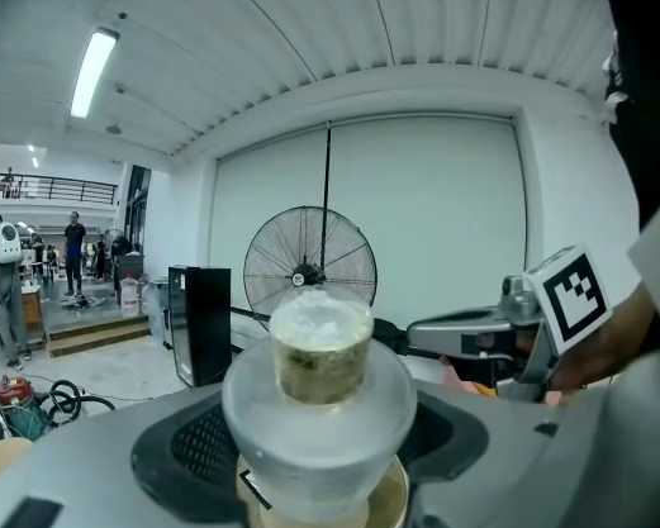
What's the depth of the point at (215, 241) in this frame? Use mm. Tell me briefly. The point at (215, 241) has a depth from the camera of 2374 millimeters.
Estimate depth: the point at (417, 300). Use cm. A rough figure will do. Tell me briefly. The range from the camera to the point at (417, 300) is 151 centimeters.
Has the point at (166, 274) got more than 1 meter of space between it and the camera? Yes
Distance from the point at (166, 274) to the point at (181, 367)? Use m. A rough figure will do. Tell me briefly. The Euclidean distance from the point at (181, 367) to the point at (166, 274) measures 2.21 meters.
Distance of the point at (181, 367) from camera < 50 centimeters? No
